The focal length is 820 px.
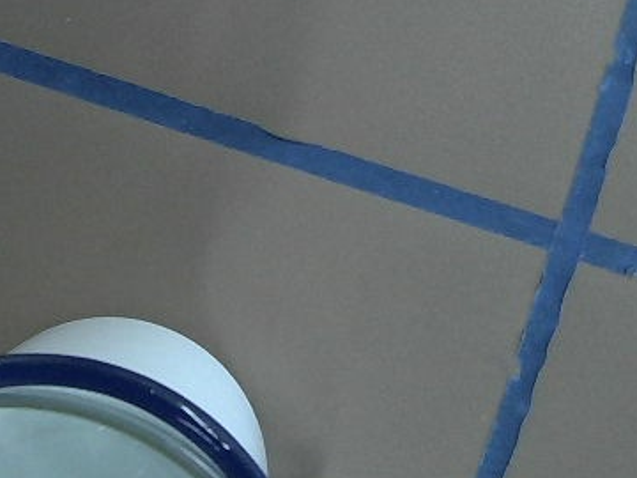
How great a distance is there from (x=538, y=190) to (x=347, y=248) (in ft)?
0.206

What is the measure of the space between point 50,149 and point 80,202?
0.77 inches

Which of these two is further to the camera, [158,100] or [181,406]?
[158,100]

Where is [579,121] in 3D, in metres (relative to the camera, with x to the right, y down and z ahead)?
(0.082, -0.037, 0.268)

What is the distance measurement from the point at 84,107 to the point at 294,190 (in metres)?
0.072

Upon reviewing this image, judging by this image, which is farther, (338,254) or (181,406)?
(338,254)

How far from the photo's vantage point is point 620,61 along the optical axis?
0.269 metres

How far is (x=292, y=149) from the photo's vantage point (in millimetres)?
260

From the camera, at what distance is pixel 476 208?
10.52 inches

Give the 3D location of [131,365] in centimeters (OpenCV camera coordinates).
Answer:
(-5.3, 3.6, 23.0)

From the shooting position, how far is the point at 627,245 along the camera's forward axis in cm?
27.2

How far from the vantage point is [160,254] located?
25.8cm

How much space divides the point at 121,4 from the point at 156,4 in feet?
0.037

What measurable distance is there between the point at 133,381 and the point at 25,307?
0.099 metres

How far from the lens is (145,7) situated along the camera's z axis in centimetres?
25.3

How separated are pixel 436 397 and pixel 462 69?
0.104 meters

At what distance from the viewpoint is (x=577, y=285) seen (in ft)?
0.891

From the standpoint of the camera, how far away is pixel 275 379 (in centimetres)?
26.4

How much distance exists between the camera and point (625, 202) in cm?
27.1

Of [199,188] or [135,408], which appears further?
[199,188]

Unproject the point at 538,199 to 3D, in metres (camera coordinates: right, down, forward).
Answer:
(0.069, -0.013, 0.269)
